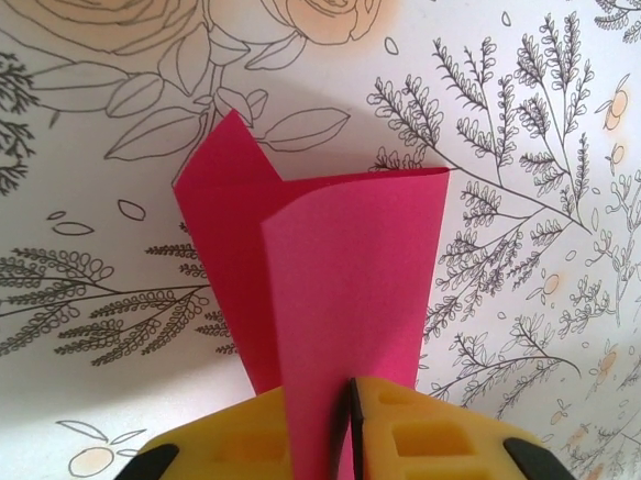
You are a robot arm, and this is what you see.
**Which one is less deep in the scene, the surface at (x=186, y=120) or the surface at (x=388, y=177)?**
surface at (x=186, y=120)

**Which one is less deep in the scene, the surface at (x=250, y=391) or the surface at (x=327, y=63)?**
surface at (x=327, y=63)

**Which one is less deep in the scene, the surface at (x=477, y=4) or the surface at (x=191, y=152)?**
surface at (x=191, y=152)

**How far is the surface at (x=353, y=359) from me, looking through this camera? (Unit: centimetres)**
8.6

